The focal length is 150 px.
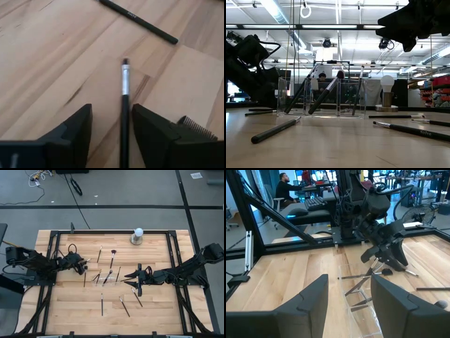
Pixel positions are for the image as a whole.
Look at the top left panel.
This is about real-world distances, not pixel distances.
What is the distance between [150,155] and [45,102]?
0.08 metres

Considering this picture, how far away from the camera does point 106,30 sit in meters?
0.16

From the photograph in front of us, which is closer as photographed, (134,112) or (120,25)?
(134,112)

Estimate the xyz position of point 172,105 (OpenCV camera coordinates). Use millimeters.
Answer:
(45, 16, 116)

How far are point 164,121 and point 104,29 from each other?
115mm

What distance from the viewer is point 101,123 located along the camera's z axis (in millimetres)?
107

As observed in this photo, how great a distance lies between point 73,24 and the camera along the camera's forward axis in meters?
0.16

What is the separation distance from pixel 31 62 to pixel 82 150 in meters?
0.10

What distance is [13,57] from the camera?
0.13 m

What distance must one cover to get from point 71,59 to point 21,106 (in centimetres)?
5.7

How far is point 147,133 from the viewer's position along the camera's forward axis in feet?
0.27

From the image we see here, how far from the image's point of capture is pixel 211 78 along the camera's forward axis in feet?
0.43

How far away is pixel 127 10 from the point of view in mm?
176

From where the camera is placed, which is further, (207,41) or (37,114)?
(207,41)

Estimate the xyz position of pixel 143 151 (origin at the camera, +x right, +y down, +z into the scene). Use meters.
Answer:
(0.018, 0.039, 0.088)

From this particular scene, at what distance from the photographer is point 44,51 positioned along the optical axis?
0.457 ft

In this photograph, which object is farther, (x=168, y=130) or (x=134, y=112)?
(x=134, y=112)

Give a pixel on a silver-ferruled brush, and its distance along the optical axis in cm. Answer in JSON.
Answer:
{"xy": [124, 76], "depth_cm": 12.7}
